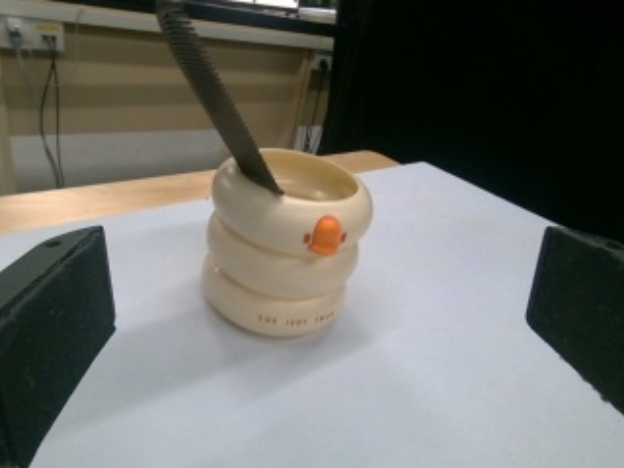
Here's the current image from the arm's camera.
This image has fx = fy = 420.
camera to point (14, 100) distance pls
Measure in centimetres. The depth is 123.2 centimetres.
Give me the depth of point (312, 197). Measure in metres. 0.304 metres, roughly.
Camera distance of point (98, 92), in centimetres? Approximately 137.8 centimetres.
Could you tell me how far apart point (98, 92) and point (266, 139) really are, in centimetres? The distance is about 77.9 centimetres.
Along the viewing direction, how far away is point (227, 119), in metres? Looks like 0.207 metres.
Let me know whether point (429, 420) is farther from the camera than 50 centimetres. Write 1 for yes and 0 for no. 0
